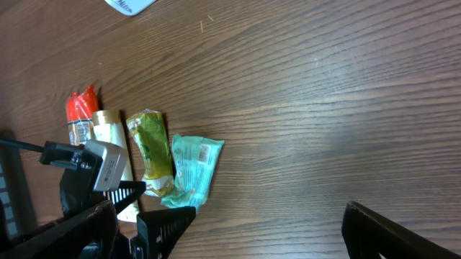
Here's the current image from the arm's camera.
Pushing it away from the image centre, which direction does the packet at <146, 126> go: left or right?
Left.

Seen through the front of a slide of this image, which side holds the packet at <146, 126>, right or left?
Left.

